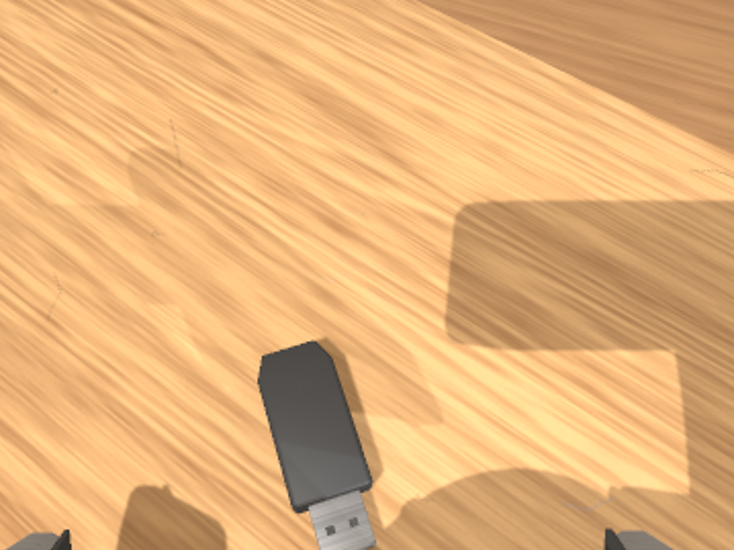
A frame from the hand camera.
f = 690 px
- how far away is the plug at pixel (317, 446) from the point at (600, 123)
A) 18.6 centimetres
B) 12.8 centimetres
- B
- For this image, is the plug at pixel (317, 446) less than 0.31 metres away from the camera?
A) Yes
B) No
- A
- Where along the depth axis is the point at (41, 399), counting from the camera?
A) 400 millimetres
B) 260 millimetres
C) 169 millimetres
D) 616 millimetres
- C
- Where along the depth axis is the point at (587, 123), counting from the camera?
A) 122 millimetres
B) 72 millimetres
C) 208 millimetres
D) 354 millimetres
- C
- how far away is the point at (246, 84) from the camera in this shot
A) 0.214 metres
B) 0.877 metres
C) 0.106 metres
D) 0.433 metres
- A
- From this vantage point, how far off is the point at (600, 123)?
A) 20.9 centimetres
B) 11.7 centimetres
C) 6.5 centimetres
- A
